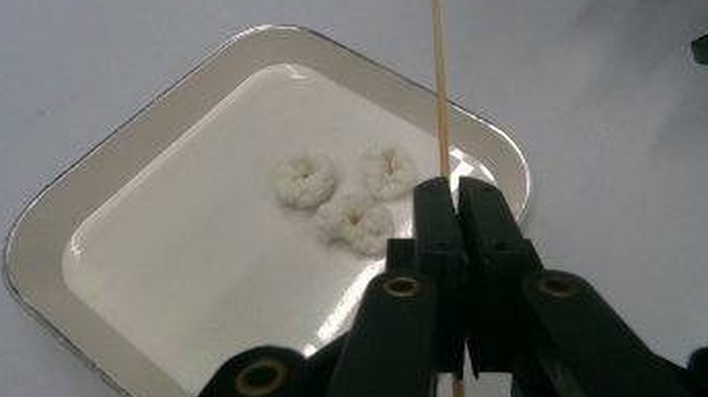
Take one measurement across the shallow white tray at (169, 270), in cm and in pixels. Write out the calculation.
Physical span ≈ 15.2 cm
Opposite edges: (79, 353), (411, 83)
Span in pixels = √((411 − 79)² + (353 − 83)²) = 428 px
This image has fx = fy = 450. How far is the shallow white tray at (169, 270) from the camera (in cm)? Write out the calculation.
Depth = focal length × physical span ÷ span in pixels = 450 × 15.2 ÷ 428 = 16.0 cm
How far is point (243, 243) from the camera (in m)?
0.173
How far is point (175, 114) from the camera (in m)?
0.191
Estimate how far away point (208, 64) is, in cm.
19.6
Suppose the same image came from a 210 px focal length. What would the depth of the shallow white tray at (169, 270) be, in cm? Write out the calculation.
Depth = focal length × physical span ÷ span in pixels = 210 × 15.2 ÷ 428 = 7.5 cm
